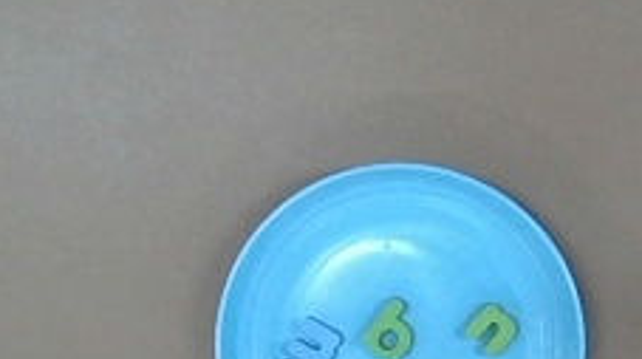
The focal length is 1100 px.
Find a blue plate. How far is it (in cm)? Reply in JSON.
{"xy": [400, 334], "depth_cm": 60.9}
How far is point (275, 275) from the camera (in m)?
0.604
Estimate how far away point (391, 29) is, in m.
0.600
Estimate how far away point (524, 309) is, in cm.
60.5
